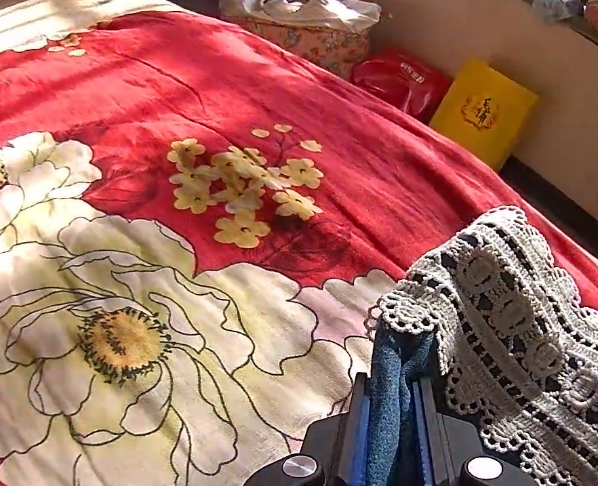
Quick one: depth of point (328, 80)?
Around 42.4 cm.

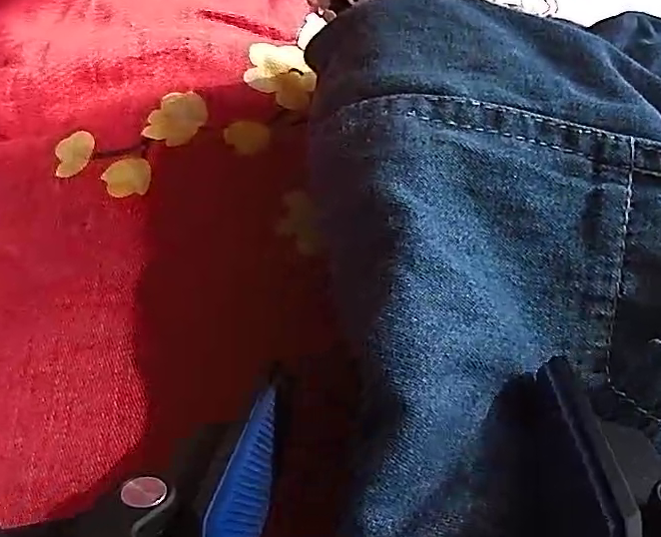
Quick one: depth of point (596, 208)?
Around 11.7 cm.

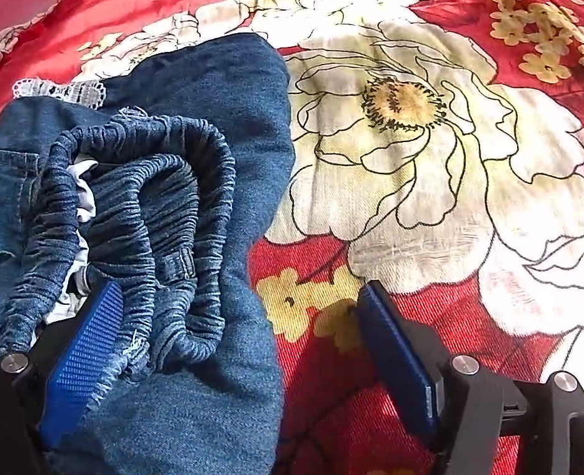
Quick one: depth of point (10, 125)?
Around 15.6 cm.

